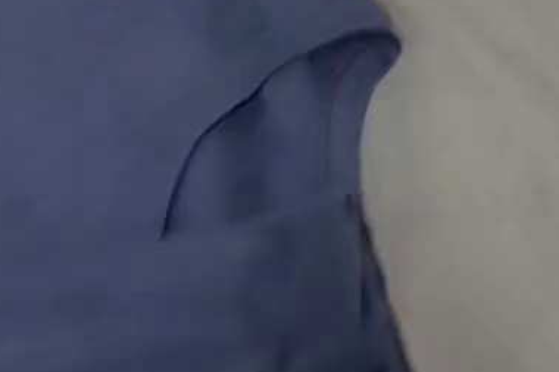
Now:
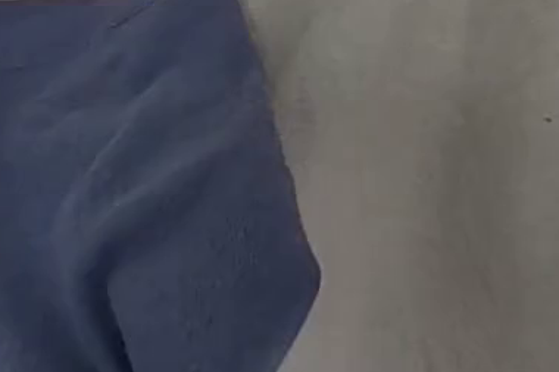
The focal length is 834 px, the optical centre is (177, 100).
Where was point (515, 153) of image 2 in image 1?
out of view
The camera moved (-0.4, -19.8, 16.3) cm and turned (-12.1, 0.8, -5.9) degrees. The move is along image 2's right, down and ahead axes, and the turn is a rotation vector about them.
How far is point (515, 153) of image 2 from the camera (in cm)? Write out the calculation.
In image 1: out of view, so can't triangulate
Depth by eye ≈ 18.7 cm
